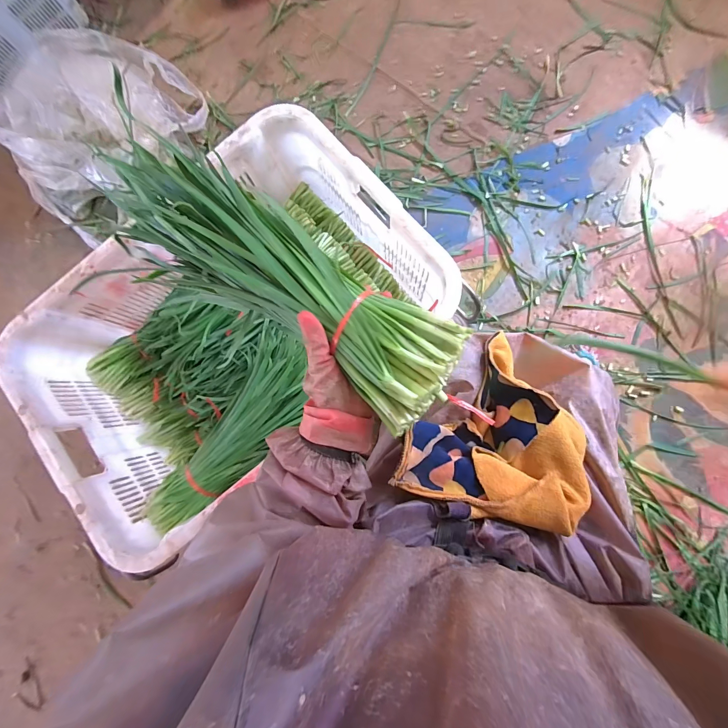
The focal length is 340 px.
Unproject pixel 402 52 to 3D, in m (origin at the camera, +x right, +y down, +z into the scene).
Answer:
(0.115, -0.924, 0.997)

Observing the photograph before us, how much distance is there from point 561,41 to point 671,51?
29.0 centimetres

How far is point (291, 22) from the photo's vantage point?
1057mm

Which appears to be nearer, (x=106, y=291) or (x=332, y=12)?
(x=106, y=291)

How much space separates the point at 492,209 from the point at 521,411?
678mm

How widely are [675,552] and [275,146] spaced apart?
1179 mm

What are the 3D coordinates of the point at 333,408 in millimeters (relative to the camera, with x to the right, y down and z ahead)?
(-27, 41, 316)

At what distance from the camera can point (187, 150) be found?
101.8cm

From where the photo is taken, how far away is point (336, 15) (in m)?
1.033

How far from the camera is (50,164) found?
0.952m

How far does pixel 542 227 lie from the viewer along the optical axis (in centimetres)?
85.4

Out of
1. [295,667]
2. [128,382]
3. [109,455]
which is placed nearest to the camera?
[295,667]

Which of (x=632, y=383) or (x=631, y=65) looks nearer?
(x=632, y=383)

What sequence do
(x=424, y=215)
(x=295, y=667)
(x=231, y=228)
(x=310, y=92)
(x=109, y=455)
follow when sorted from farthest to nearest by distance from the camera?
(x=310, y=92) > (x=424, y=215) > (x=109, y=455) > (x=231, y=228) > (x=295, y=667)

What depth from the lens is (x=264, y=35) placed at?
1071mm

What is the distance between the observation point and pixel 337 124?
97.6 centimetres

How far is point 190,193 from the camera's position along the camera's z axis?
1.091 feet

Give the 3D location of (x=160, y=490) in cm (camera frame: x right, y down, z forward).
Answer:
(-36.0, 22.4, 61.3)

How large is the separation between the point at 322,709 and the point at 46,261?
145.9 centimetres

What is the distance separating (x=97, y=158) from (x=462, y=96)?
3.387 ft

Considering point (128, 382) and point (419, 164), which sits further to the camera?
point (419, 164)

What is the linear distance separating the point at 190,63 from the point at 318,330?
1342mm

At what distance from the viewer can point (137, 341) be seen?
0.716m
